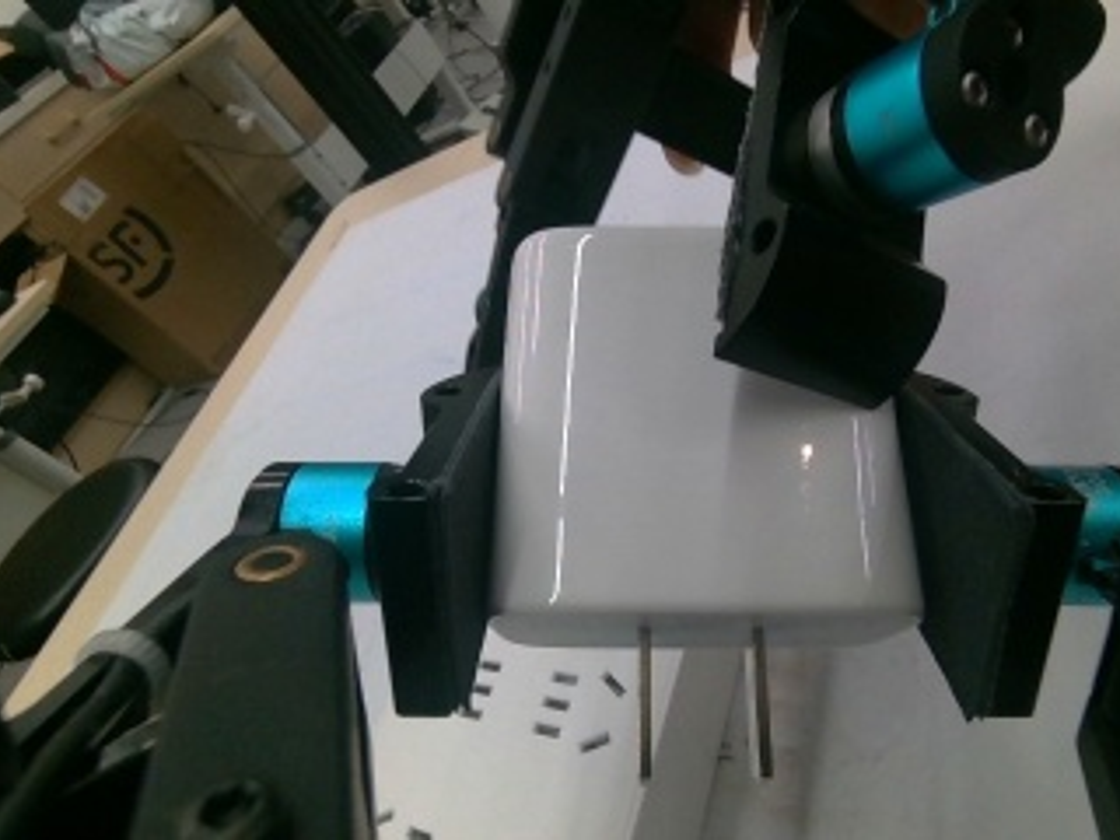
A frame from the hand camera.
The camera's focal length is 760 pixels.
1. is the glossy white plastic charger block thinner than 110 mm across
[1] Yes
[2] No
[1]
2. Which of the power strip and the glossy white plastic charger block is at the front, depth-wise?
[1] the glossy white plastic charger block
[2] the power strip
[1]
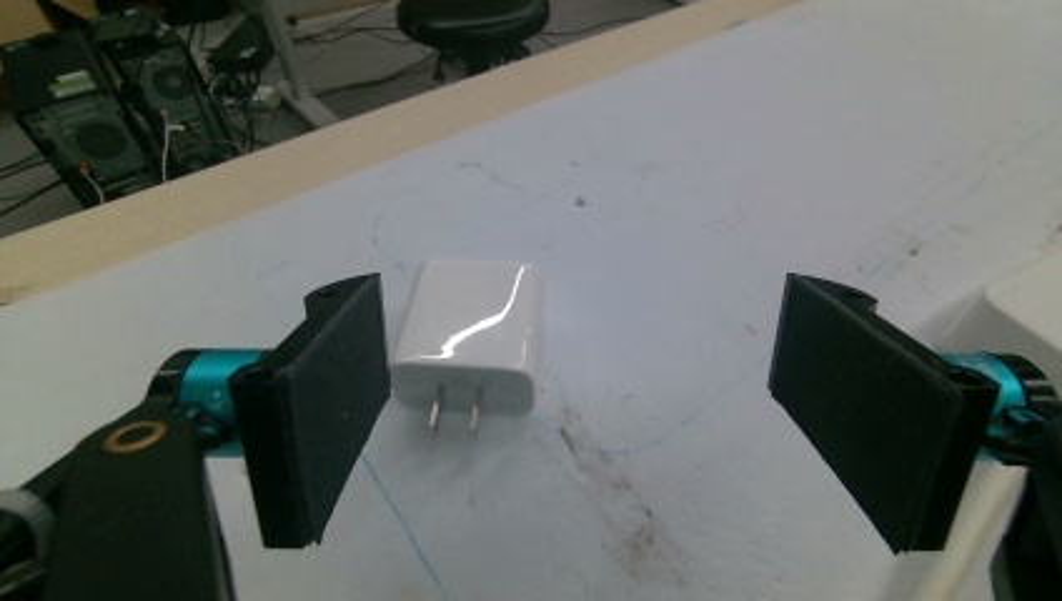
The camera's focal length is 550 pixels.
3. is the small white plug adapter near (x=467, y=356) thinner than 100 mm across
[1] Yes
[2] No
[1]
